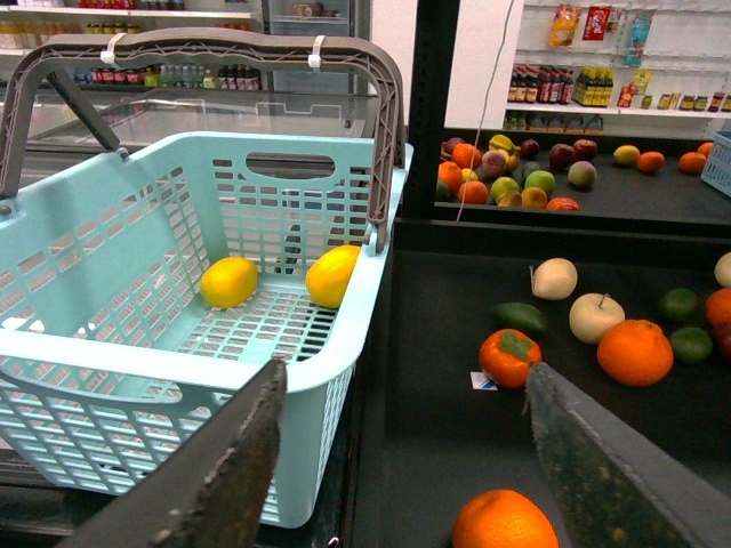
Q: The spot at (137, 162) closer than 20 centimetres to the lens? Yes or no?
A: No.
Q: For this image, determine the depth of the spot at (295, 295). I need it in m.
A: Roughly 0.571 metres from the viewpoint.
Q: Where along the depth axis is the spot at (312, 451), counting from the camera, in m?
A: Roughly 0.268 metres from the viewpoint.
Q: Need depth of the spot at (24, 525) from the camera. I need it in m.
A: It's roughly 0.330 metres from the lens.
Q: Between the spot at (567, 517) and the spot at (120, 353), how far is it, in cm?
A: It comes to 18.9 centimetres.
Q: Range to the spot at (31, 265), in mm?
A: Depth: 338 millimetres.
